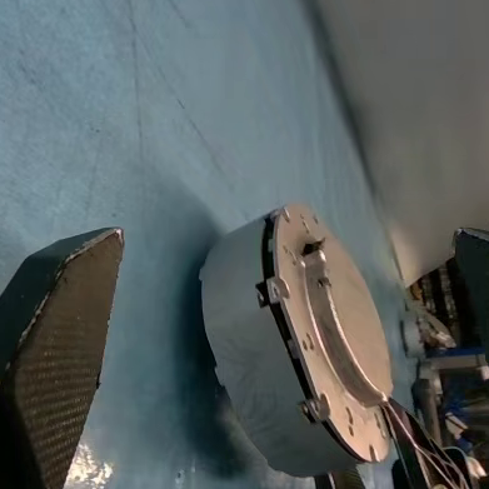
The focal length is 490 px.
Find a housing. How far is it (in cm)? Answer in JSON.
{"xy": [245, 363], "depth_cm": 14.9}
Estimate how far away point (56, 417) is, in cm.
7.1
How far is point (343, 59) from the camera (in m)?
0.68
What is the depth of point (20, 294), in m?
0.07
